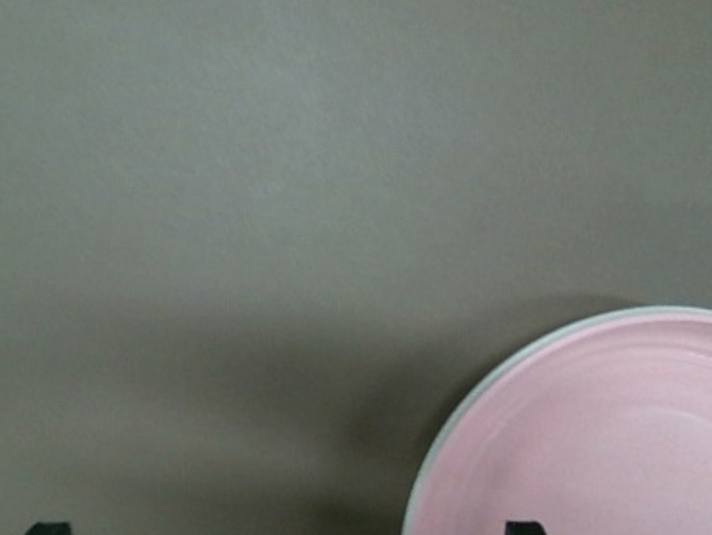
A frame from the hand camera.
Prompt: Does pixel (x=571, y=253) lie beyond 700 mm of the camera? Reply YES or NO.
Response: NO

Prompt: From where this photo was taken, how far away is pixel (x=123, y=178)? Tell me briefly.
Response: Roughly 286 mm from the viewpoint.

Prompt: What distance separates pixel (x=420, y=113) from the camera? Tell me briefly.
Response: Maybe 290 mm.

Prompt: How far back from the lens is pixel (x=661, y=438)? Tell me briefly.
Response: Roughly 295 mm from the viewpoint.

